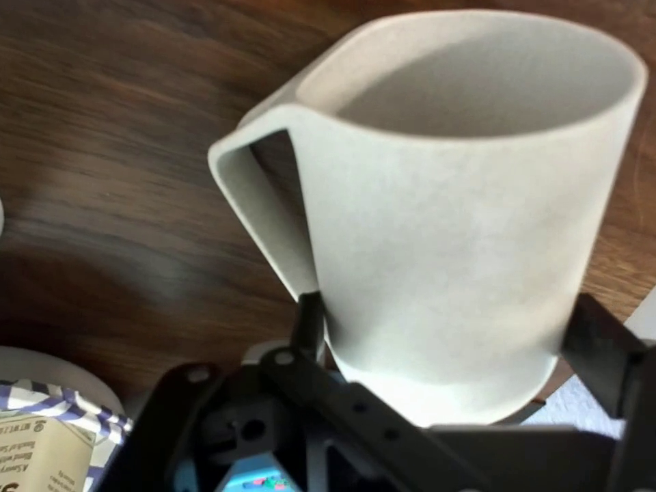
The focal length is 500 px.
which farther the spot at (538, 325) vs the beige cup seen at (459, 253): spot at (538, 325)
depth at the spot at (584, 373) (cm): 14.2
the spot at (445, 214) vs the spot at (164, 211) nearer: spot at (445, 214)
